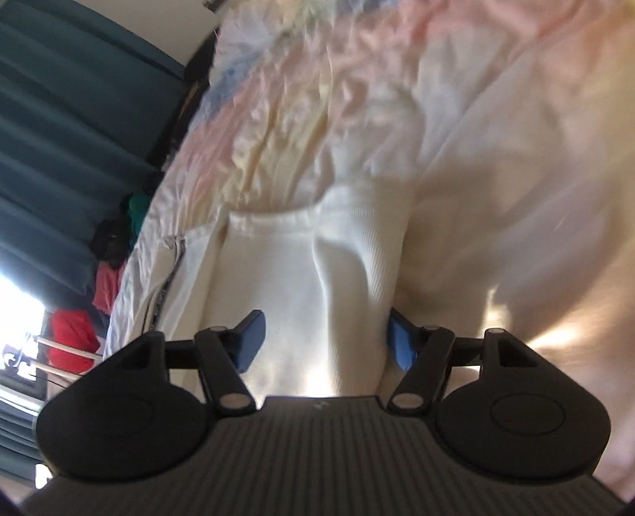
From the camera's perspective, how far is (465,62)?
0.18 meters

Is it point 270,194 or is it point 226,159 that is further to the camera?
point 226,159

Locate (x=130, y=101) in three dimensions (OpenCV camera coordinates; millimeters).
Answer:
(-1160, -883, 1329)

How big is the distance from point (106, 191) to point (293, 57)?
1.48 m

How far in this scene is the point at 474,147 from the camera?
0.530ft

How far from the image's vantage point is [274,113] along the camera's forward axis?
386mm

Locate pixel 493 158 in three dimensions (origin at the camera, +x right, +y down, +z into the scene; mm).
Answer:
(103, -55, 151)

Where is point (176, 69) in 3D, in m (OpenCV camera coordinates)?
(-0.961, -1.169, 1.484)

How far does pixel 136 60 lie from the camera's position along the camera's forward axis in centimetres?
128.6

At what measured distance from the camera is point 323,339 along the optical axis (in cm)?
18.6

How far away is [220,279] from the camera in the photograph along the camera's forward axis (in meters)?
0.30

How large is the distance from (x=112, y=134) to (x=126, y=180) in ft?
0.98

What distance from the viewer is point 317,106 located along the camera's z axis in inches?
12.19

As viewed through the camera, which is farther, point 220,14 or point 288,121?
point 220,14

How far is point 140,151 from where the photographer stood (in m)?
1.43

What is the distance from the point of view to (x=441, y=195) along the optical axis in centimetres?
17.2

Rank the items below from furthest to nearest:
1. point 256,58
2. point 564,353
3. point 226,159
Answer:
point 256,58
point 226,159
point 564,353

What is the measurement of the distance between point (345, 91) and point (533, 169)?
21.1cm

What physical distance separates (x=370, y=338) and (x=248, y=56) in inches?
30.64

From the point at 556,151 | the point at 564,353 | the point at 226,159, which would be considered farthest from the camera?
the point at 226,159

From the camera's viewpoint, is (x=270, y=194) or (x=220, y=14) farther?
(x=220, y=14)

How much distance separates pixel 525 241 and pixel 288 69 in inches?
17.40

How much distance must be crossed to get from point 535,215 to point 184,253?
441mm
